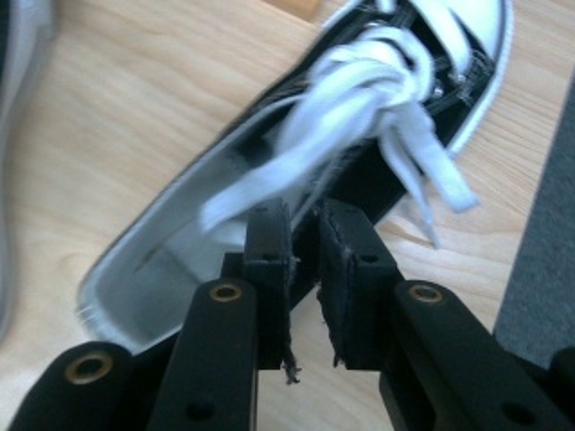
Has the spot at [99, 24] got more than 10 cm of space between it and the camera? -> yes
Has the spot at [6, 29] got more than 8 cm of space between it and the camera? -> yes
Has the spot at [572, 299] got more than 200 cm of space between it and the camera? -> no
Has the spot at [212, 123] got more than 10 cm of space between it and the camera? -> yes
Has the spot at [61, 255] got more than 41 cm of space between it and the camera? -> no
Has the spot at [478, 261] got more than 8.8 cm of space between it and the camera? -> yes
